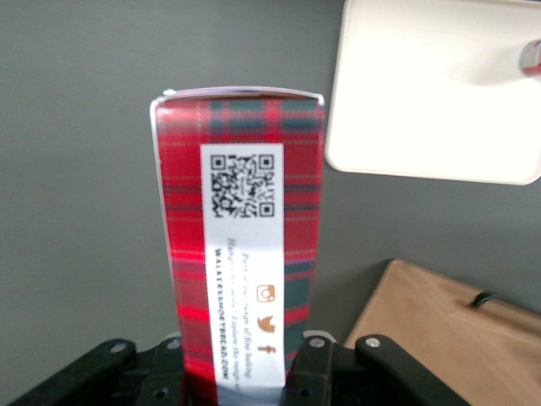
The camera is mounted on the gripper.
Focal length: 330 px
Q1. Depth estimate for the box @ [238, 221], please.
Options: 8.0 cm | 3.7 cm
A1. 8.0 cm

Q2. How much is the distance from the box @ [238, 221] to the point at [204, 82]?
Options: 13.6 cm | 45.2 cm | 7.4 cm | 24.8 cm
A2. 45.2 cm

Q3. What depth does the camera see the point at [304, 74] at?
Options: 27.4 cm | 48.7 cm
A3. 48.7 cm

Q4. Depth reading at the point at [232, 57]?
Options: 26.0 cm | 47.3 cm | 86.2 cm
A4. 47.3 cm

Q5. What's the distance from my viewpoint to the point at [397, 62]?
Options: 28.2 cm | 48.7 cm
A5. 48.7 cm

